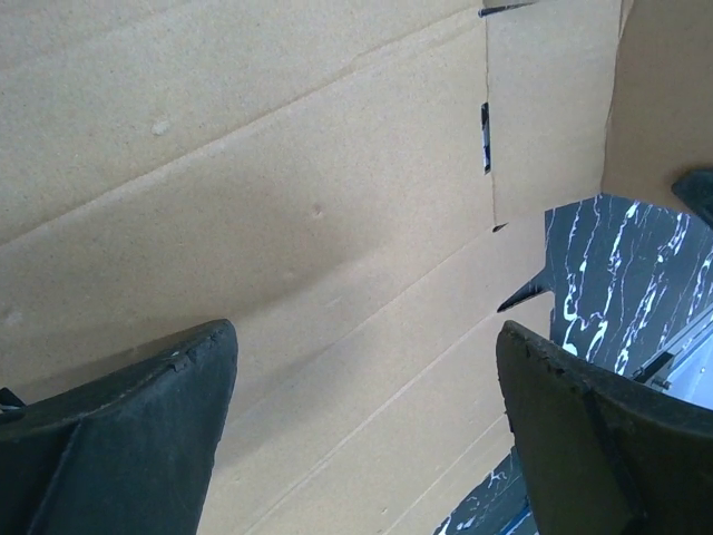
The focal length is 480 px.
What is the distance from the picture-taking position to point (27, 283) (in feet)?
0.373

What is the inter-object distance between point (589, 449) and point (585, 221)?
0.725 ft

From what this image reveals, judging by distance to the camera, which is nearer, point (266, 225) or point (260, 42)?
point (260, 42)

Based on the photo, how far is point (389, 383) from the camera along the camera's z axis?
0.215 metres

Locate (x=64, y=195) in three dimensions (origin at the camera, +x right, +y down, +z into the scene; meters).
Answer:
(-0.067, -0.016, 0.112)

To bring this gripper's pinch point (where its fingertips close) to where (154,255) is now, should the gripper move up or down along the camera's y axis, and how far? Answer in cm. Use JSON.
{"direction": "up", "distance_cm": 2.2}

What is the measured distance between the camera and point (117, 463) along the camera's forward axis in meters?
0.081

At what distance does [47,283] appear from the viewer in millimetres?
116

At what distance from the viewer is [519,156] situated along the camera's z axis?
0.675ft

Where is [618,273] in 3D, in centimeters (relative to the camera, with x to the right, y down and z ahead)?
(18.9, 0.4, 34.0)

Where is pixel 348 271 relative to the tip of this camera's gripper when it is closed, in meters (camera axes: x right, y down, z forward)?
(-0.005, -0.018, 0.025)

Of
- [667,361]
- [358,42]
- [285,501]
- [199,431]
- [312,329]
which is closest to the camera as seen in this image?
[199,431]

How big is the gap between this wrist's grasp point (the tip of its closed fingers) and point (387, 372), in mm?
68

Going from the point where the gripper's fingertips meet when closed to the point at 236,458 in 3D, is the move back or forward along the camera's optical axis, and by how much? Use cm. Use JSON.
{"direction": "forward", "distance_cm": 2.5}

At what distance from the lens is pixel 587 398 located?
0.283ft

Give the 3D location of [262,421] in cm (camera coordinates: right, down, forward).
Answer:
(-3.4, 5.6, 17.5)

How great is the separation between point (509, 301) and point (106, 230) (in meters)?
0.199

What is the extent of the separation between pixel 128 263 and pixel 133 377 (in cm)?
3.9

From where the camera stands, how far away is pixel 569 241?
0.274 m

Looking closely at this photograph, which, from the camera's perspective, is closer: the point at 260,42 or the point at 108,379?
the point at 108,379

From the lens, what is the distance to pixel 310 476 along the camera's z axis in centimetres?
20.3

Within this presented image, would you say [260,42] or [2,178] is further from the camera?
[260,42]

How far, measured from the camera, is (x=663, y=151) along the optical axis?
19.9 centimetres

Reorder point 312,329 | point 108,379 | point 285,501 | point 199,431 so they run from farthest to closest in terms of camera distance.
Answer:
1. point 285,501
2. point 312,329
3. point 199,431
4. point 108,379

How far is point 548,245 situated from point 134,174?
21.3cm

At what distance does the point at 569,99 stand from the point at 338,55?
0.113m

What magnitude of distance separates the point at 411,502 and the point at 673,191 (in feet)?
0.676
